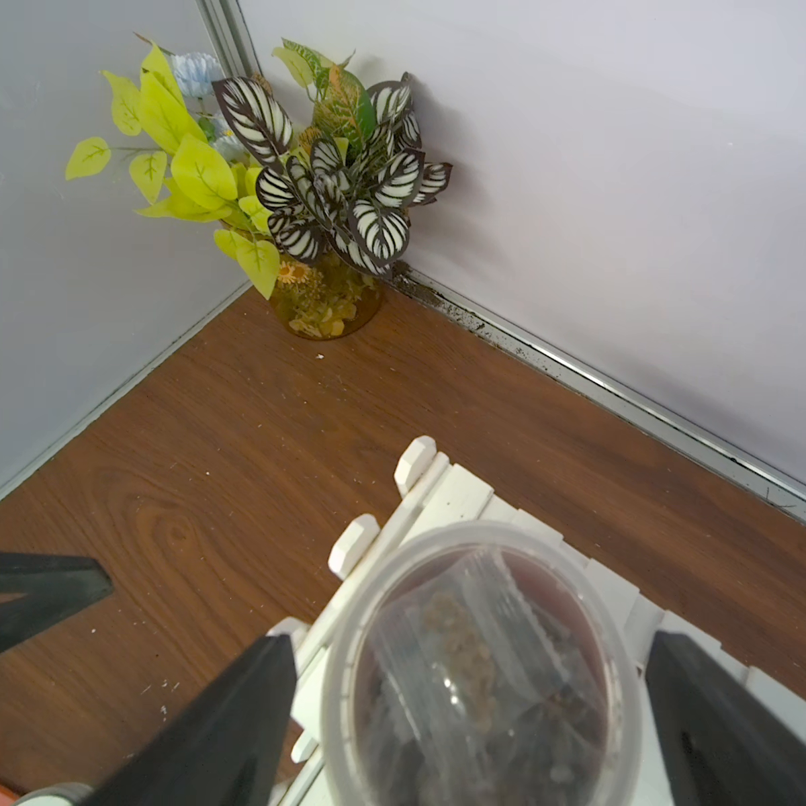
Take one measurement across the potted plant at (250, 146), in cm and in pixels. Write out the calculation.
True size ≈ 25.2 cm
Edges: (138, 83), (409, 236)
Apparent size = √((409 − 138)² + (236 − 83)²) = 311 px
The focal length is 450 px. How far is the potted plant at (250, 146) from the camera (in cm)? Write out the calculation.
Depth = focal length × true size / apparent size = 450 × 25.2 / 311 = 36.5 cm
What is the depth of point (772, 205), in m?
0.32
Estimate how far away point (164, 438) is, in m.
0.53
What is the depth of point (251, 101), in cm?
32.7
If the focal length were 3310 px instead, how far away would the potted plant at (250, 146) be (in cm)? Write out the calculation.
Depth = focal length × true size / apparent size = 3310 × 25.2 / 311 = 268.2 cm
